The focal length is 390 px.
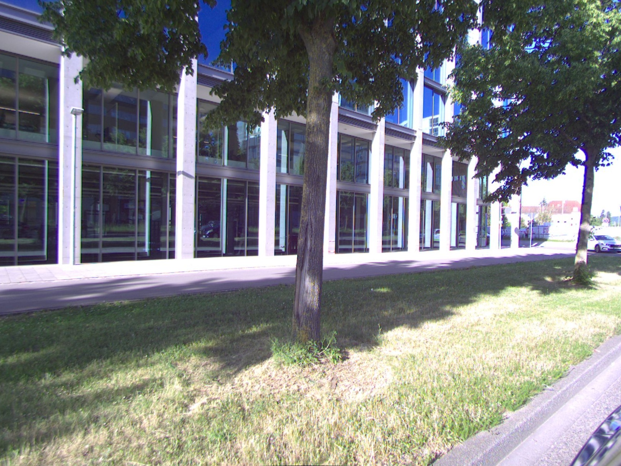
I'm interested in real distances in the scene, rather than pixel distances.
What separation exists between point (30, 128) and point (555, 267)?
2623 centimetres

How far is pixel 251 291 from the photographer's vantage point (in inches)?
342

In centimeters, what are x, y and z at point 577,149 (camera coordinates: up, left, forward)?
(275, -910, 1317)

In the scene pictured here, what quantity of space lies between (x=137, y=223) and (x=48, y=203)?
2.98m

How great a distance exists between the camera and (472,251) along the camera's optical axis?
25060 millimetres

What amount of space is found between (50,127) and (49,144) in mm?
1772

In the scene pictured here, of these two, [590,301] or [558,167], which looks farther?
[558,167]

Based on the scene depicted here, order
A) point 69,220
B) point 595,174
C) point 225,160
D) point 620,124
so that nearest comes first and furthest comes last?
point 620,124
point 595,174
point 69,220
point 225,160

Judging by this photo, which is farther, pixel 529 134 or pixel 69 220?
pixel 69 220

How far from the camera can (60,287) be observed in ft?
27.3

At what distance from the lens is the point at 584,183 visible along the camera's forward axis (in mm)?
10713

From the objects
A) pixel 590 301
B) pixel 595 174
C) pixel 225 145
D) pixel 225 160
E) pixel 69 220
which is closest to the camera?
pixel 590 301

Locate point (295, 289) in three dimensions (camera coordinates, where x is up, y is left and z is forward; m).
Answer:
(-1.22, 0.35, 8.72)

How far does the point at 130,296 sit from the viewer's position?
25.0ft

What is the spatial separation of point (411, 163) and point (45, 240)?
63.8ft

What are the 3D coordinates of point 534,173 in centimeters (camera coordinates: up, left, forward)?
(199, -775, 1338)

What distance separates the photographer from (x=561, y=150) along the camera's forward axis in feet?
38.6

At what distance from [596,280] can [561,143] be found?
394 centimetres

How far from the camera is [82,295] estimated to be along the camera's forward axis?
7.64 m

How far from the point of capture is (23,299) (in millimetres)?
7125

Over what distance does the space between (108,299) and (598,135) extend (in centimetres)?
1258

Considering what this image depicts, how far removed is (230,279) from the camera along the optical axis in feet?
33.5

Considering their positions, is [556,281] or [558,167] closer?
[556,281]
